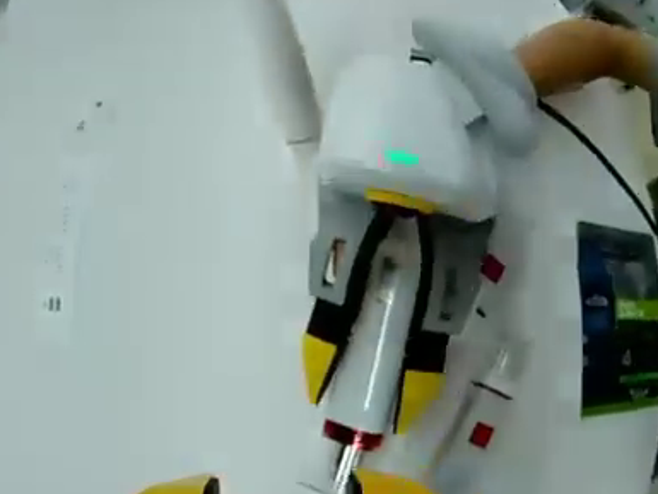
- Find the depth of the surface at (272,62). Report lengths in meters. Leave out the unit.
= 0.33
- For this image, determine the depth of the surface at (407,202). Report lengths in meters. Leave out the unit.
= 0.12
- Next, the distance between the surface at (305,407) and the surface at (272,62). Report lengths in meters. Leave out the unit.
= 0.31
- How far into the scene is the surface at (566,204), counting from the camera (meters)? Leave out the unit.
= 0.27
- What's the distance to the surface at (305,407) from the camera position (meters)? Leave out the unit.
= 0.23
- Is it the surface at (108,19) or the surface at (505,286) that's farther from the camera?
= surface at (108,19)
